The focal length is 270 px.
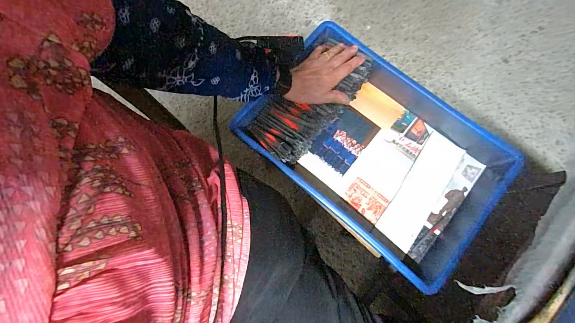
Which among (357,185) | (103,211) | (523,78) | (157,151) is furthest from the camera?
(523,78)

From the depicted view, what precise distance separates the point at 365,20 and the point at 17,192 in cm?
104.0

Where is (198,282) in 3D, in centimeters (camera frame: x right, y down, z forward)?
(-7.3, 9.9, 22.6)

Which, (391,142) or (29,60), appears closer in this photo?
(29,60)

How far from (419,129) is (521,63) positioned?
0.682 metres

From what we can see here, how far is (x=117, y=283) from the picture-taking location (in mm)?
141

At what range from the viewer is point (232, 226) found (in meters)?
0.286

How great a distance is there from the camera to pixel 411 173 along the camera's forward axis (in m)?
0.526

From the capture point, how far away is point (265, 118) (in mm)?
481

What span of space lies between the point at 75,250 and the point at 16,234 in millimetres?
23

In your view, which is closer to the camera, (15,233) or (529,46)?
(15,233)

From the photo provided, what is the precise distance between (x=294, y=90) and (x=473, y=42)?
834 mm

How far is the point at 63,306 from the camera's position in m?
0.120

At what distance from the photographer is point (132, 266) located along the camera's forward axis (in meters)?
0.149

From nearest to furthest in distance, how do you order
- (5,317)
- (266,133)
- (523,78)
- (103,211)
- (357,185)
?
(5,317), (103,211), (266,133), (357,185), (523,78)

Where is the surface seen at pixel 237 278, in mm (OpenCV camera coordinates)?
(-50, 117, 276)

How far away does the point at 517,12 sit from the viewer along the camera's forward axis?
93.8cm

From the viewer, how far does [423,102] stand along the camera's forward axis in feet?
1.667

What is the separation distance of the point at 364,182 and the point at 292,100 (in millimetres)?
208

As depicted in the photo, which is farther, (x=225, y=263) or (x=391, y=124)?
(x=391, y=124)

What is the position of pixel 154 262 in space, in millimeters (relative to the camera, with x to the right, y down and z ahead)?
(-80, 60, 165)

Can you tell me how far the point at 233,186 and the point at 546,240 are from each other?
357 millimetres

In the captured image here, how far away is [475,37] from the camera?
0.925 meters
